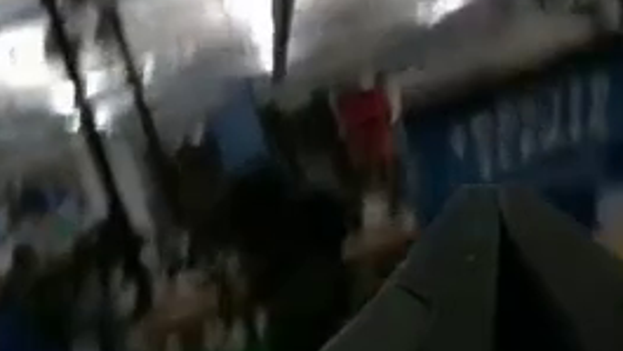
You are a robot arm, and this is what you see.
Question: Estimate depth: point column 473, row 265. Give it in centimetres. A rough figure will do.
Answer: 8 centimetres

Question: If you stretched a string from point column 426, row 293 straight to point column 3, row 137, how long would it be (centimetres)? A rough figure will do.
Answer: 481 centimetres

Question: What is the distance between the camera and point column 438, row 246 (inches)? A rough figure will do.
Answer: 3 inches

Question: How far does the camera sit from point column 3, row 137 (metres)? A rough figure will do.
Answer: 4.56 metres

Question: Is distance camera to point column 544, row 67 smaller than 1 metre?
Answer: Yes

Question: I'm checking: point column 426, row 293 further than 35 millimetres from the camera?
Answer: Yes

